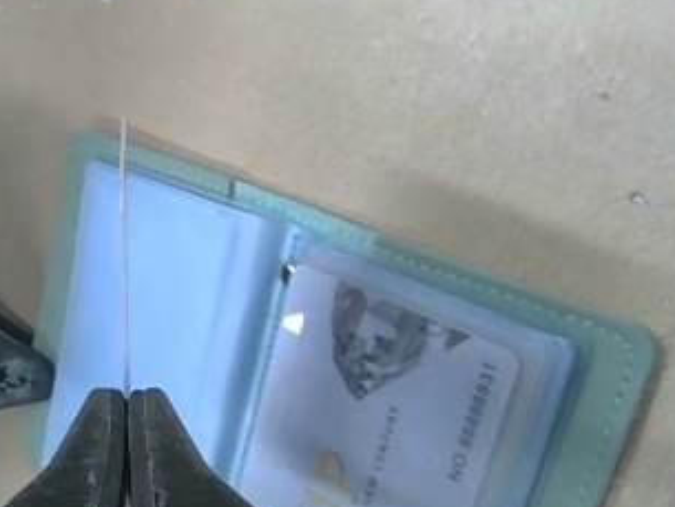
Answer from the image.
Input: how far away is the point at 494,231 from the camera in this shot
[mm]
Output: 197 millimeters
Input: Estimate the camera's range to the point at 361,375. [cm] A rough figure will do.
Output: 20 centimeters
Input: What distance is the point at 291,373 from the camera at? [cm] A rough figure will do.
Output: 21 centimeters
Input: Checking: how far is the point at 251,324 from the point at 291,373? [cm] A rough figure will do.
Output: 2 centimeters
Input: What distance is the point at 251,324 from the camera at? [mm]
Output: 226 millimeters
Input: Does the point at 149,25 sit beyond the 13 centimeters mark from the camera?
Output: yes
